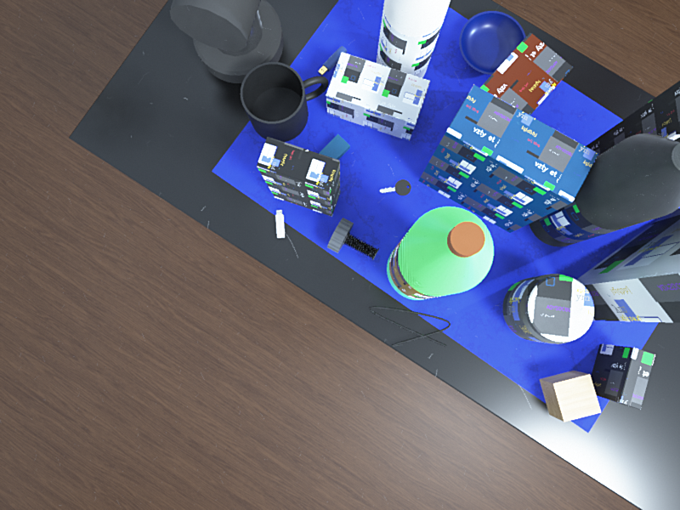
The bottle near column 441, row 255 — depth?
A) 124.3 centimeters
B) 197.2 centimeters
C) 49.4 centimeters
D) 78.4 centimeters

C) 49.4 centimeters

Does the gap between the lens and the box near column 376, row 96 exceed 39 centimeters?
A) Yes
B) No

A) Yes

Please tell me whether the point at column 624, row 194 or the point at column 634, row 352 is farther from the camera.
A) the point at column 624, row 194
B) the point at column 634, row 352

B) the point at column 634, row 352

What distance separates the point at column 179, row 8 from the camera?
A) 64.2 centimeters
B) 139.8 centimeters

A) 64.2 centimeters

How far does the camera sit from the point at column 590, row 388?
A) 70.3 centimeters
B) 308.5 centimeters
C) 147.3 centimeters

A) 70.3 centimeters

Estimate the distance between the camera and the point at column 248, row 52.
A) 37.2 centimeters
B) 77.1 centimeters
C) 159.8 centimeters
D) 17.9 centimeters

B) 77.1 centimeters

